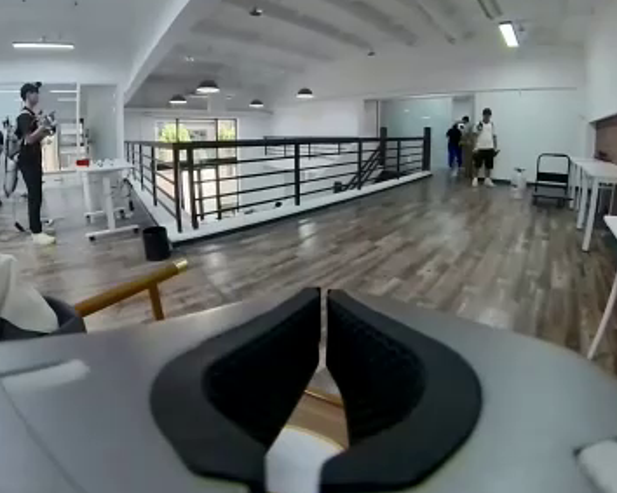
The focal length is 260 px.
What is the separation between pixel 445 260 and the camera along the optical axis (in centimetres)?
219.1

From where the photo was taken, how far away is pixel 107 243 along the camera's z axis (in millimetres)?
2499

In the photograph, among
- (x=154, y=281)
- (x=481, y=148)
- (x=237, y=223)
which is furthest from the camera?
(x=481, y=148)

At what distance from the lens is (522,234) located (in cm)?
246.3

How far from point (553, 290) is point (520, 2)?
3257 millimetres

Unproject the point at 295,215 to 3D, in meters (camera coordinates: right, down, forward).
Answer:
(-0.173, -0.401, 3.447)

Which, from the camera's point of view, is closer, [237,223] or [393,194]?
[237,223]

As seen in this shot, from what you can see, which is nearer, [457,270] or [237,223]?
[457,270]

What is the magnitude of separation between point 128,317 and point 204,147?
5.476 feet

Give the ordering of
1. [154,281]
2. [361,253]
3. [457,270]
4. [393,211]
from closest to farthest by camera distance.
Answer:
1. [154,281]
2. [457,270]
3. [361,253]
4. [393,211]

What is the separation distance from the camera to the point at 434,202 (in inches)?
149.87

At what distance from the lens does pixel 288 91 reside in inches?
185.17

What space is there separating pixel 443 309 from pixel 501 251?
115.9 centimetres

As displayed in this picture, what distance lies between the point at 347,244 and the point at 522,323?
161.2 cm

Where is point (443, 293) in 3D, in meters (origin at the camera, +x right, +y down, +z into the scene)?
(0.922, 0.366, 1.769)

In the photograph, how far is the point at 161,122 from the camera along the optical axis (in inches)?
183.92

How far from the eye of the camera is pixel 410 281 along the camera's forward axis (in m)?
1.944

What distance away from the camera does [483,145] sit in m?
4.347

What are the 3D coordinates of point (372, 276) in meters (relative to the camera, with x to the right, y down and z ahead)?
(0.484, 0.239, 2.058)

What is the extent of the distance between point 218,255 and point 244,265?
1.086 feet

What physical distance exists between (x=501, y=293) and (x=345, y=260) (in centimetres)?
122.7

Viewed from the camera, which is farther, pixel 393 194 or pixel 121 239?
pixel 393 194

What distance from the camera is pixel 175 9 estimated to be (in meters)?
1.561
